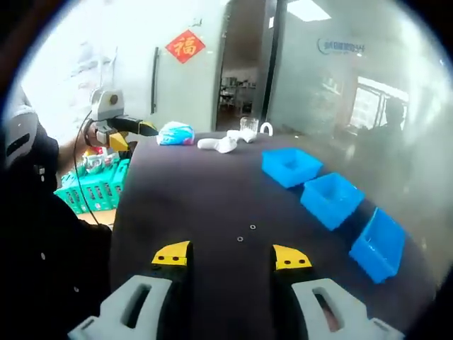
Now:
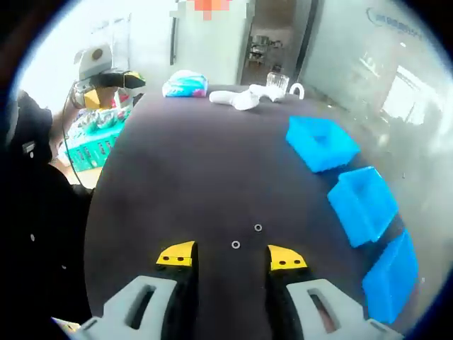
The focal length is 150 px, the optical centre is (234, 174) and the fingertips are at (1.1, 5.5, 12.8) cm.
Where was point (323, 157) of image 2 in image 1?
[292, 176]
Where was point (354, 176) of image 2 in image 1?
[319, 182]
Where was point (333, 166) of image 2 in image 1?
[302, 181]
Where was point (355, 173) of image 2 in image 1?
[319, 180]
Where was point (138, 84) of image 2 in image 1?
[151, 133]
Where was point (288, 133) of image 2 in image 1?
[263, 164]
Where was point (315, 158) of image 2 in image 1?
[285, 177]
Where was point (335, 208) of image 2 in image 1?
[307, 208]
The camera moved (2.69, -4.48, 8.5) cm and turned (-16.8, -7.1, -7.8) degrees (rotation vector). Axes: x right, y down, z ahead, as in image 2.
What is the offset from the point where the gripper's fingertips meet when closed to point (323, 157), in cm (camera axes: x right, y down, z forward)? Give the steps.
Match in image 1: (292, 176)
Lens distortion: too large to triangulate
Depth ≈ 23.3 cm
Right of the camera ≈ 15.9 cm
Down from the camera ≈ -3.0 cm
Offset = (right, down, depth) − fingertips = (15.9, -3.0, 23.3) − (1.1, 5.5, 12.8) = (14.8, -8.5, 10.5) cm
Would the fingertips close on that exact spot? no
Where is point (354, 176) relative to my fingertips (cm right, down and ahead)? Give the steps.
Match in image 1: (319, 182)
Lens distortion: too large to triangulate
Depth ≈ 21.2 cm
Right of the camera ≈ 22.2 cm
Down from the camera ≈ 0.4 cm
Offset = (right, down, depth) − fingertips = (22.2, 0.4, 21.2) − (1.1, 5.5, 12.8) = (21.1, -5.1, 8.4) cm
Would the fingertips close on that exact spot? no
